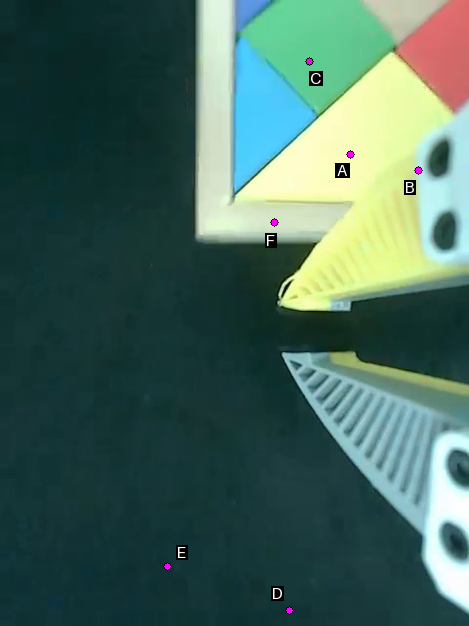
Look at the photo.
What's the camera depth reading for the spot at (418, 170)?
78 millimetres
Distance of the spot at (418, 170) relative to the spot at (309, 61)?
96 millimetres
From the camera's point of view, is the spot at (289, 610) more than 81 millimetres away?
Yes
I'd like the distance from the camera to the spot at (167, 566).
140 millimetres
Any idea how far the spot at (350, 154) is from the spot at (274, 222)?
35 millimetres
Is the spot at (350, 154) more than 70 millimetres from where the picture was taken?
Yes
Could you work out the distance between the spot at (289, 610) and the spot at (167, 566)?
41 millimetres
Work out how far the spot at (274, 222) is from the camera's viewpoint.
147 millimetres
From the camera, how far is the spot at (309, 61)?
151 millimetres
